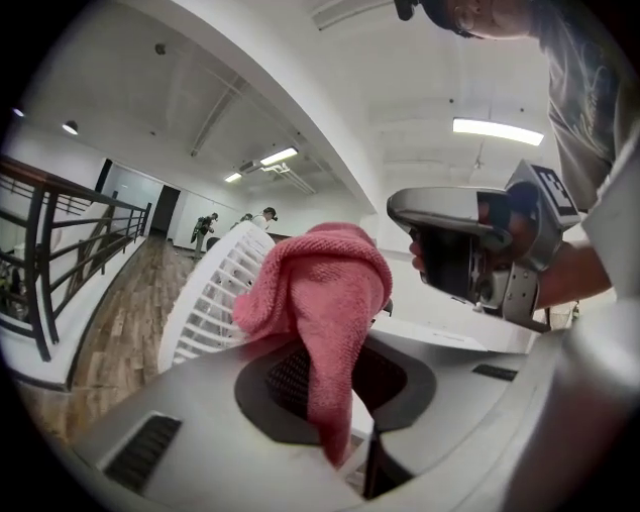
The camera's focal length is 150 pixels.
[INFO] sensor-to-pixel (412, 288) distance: 2.4m
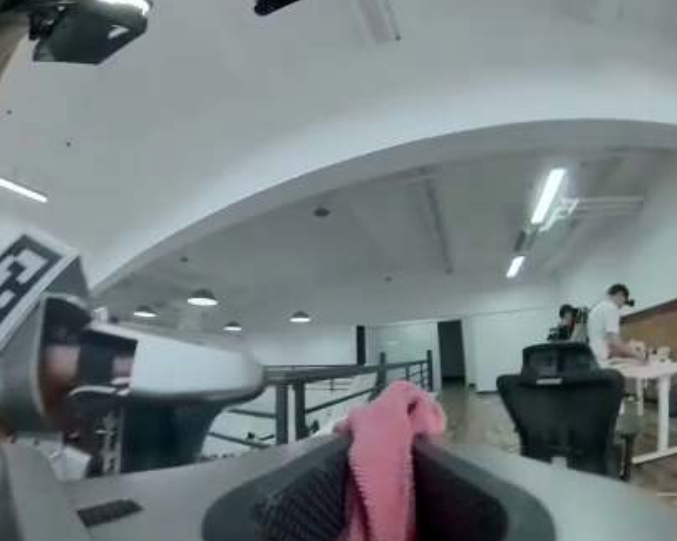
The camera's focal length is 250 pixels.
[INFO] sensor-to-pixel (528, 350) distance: 0.8m
